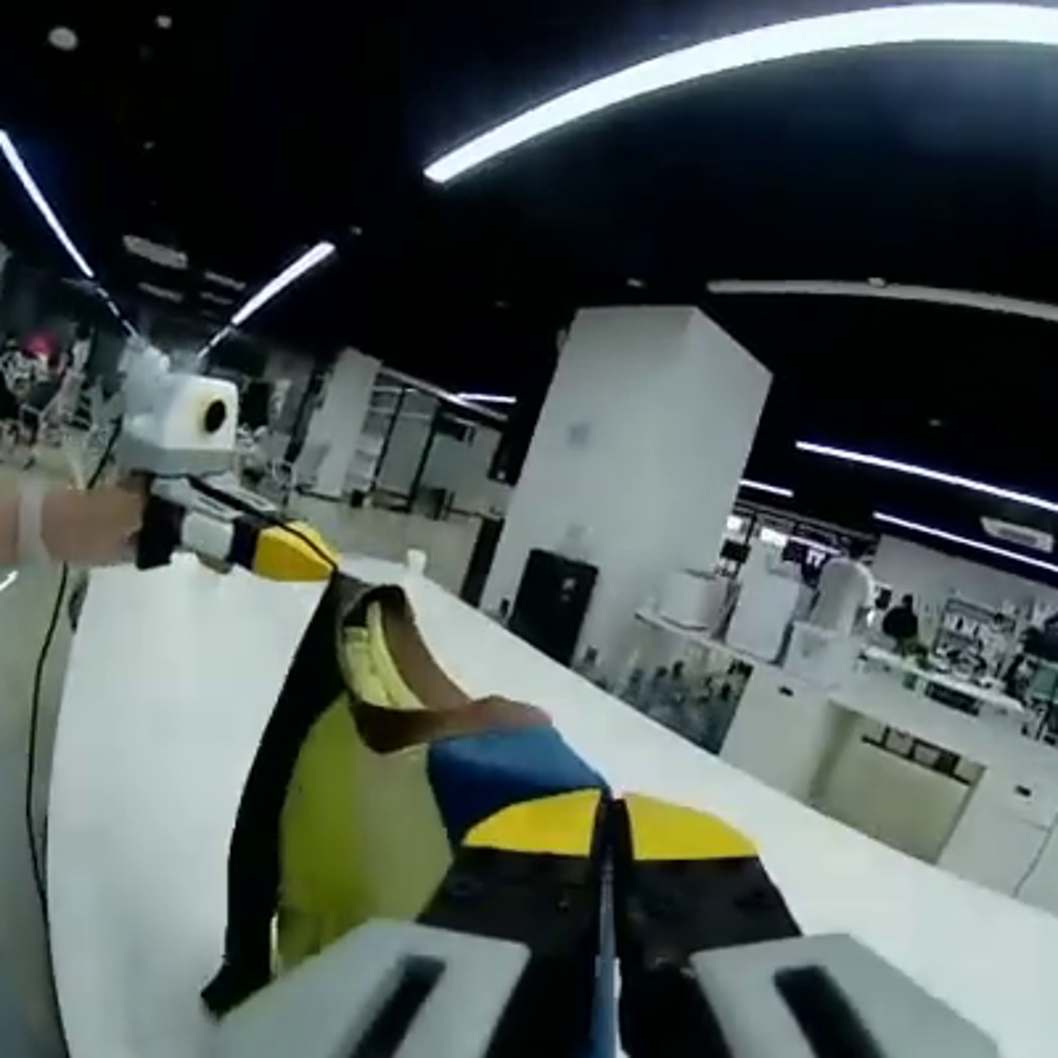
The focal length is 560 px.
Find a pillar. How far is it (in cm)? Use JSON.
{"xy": [654, 403], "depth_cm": 310.2}
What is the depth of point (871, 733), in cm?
408.9
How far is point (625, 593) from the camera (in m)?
3.073
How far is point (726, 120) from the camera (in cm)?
183.4
